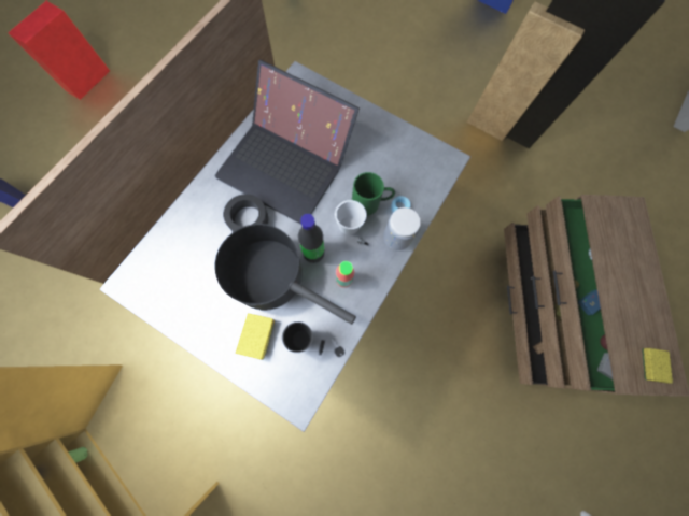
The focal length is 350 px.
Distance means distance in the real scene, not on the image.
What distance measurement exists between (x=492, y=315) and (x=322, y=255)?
1252 millimetres

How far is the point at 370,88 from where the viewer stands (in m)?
2.198

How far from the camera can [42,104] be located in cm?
209.7

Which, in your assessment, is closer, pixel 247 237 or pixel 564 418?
pixel 247 237

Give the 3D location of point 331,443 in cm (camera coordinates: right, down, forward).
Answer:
(-6.2, 86.1, 163.5)

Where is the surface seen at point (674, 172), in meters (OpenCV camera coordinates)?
(1.958, -0.508, 2.094)

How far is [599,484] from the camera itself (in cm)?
162.0

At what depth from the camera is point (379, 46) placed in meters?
2.293

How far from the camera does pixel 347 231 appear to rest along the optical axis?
0.941 meters

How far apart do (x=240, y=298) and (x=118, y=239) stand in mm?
436

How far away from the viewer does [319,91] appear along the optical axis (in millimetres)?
915

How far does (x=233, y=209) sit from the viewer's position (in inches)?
37.56

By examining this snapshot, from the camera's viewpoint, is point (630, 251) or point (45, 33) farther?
point (45, 33)

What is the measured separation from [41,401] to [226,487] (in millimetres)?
818

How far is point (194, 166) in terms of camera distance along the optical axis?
1.153m

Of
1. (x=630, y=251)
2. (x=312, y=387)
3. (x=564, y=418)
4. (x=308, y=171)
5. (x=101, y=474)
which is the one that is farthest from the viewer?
(x=564, y=418)

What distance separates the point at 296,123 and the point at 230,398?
1.315m

